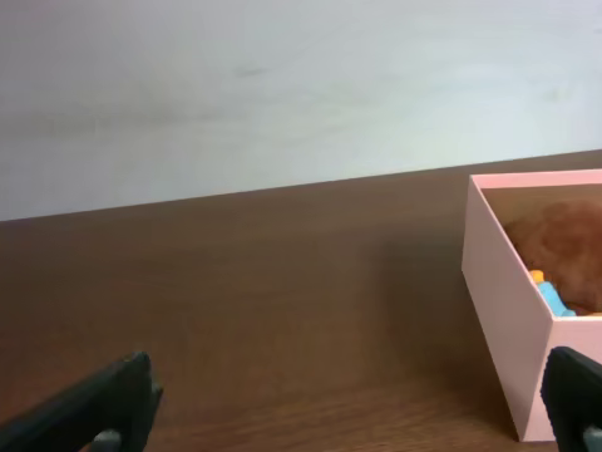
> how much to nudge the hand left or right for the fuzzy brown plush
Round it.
0.17 meters to the right
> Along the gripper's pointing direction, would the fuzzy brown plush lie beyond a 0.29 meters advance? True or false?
False
